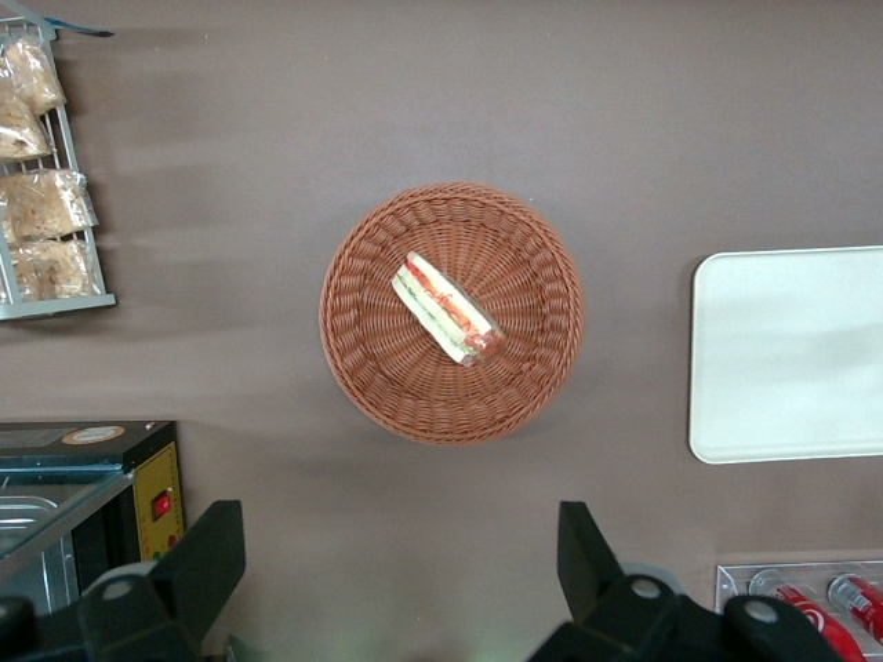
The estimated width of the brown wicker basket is 275 millimetres.
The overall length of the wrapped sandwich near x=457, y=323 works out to 133 millimetres.
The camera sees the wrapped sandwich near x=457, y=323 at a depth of 544 millimetres.
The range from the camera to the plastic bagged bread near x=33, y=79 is 525 millimetres.
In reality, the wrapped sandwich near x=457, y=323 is 53 millimetres wide.
